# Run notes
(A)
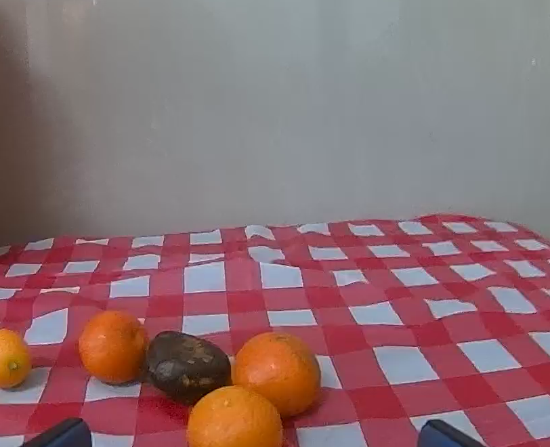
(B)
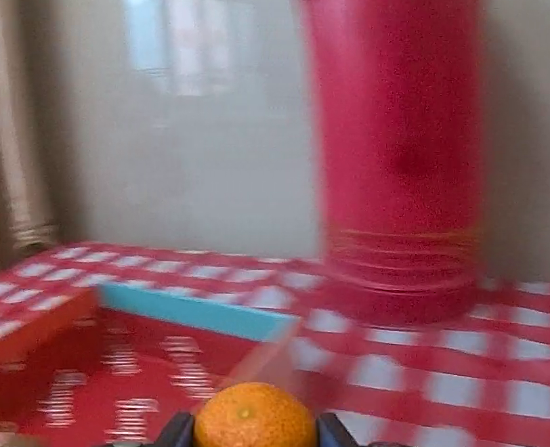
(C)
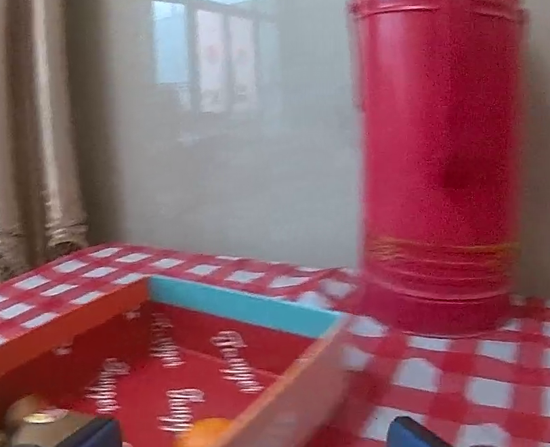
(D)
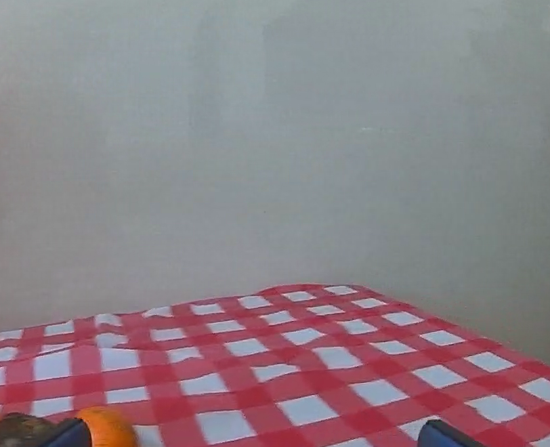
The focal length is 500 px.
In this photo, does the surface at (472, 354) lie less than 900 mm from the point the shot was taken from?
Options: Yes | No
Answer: Yes
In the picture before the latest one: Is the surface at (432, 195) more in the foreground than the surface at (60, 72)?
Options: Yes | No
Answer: Yes
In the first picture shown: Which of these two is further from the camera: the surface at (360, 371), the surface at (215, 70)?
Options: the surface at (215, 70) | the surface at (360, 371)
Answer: the surface at (215, 70)
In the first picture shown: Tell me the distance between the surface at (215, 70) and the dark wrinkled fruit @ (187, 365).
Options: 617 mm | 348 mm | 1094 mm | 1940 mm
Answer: 348 mm
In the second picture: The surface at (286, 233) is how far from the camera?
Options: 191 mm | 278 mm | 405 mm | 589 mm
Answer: 589 mm
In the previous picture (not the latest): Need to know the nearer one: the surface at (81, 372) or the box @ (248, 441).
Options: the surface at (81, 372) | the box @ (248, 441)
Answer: the box @ (248, 441)
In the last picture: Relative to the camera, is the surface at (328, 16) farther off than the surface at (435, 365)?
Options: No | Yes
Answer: Yes
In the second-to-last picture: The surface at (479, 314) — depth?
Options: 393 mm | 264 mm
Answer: 393 mm
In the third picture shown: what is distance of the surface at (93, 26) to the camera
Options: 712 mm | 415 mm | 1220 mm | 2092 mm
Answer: 712 mm
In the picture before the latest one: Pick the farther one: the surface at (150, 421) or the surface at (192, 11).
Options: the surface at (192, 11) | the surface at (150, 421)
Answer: the surface at (192, 11)
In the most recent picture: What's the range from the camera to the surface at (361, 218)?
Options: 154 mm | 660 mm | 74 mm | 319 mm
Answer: 660 mm
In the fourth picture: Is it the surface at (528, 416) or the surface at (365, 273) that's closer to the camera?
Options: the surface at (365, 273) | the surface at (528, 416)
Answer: the surface at (528, 416)
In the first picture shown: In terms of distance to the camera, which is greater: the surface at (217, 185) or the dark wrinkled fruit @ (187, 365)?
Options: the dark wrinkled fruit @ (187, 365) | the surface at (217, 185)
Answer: the surface at (217, 185)
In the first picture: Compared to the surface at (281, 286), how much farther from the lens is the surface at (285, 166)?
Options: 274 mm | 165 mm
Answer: 165 mm
